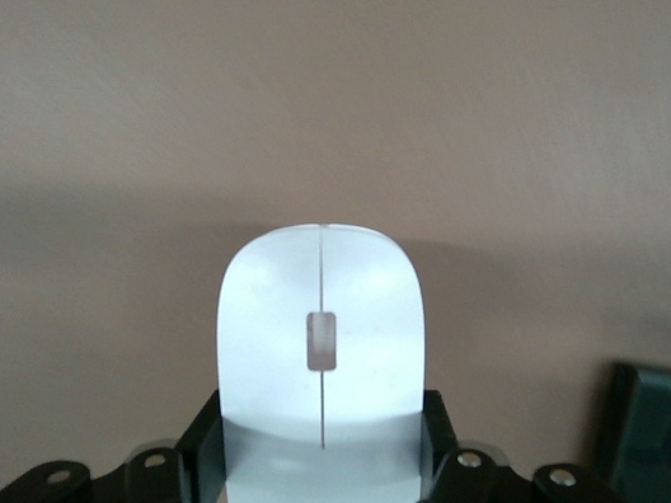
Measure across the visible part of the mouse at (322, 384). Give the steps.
Actual size ≈ 5.8 cm
Opposite edges: (219, 384), (422, 384)
Size in pixels = 422 − 219 = 203 px
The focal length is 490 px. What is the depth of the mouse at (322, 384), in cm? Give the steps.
Distance from the camera = focal length × actual size / size in pixels = 490 × 5.8 / 203 = 14.0 cm
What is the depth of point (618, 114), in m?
0.191
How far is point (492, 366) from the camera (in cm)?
20.0
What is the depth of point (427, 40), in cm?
18.8
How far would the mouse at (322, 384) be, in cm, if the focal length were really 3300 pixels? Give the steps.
Distance from the camera = focal length × actual size / size in pixels = 3300 × 5.8 / 203 = 94.3 cm
